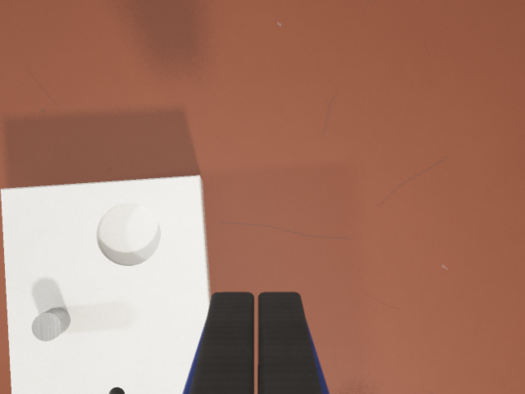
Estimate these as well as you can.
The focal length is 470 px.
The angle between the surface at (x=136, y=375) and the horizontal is 0°.
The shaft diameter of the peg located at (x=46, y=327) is 9 millimeters.
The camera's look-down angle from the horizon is 84°.
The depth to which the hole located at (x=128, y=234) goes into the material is 4 millimeters.
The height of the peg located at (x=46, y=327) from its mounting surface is 9 millimeters.
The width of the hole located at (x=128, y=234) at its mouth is 21 millimeters.
